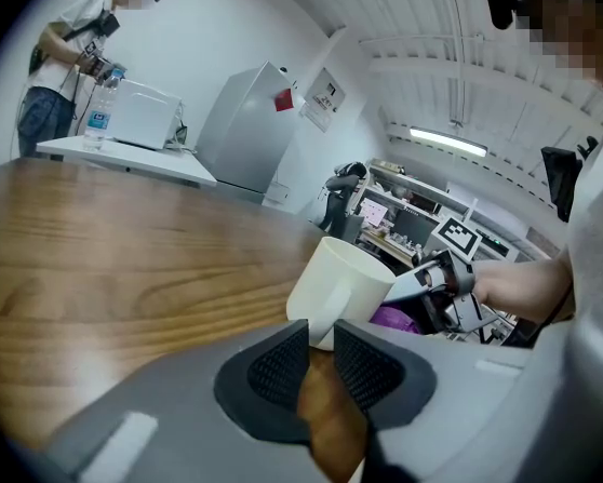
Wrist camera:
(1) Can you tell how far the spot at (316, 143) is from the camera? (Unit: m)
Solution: It's 1.84 meters away.
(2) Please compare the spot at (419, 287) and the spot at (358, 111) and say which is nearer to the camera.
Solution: The closer one is the spot at (419, 287).
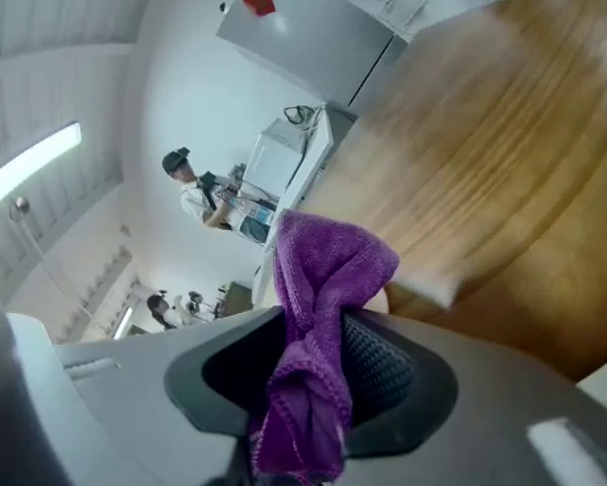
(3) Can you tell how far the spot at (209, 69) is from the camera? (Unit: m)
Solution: It's 1.31 meters away.
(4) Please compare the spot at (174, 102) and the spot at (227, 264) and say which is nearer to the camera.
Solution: The closer one is the spot at (174, 102).
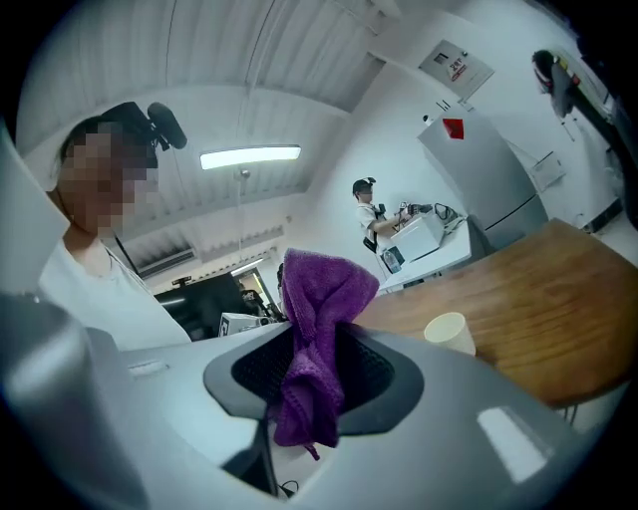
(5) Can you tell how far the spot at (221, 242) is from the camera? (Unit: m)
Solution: It's 3.63 meters away.
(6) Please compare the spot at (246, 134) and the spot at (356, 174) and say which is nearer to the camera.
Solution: The closer one is the spot at (246, 134).
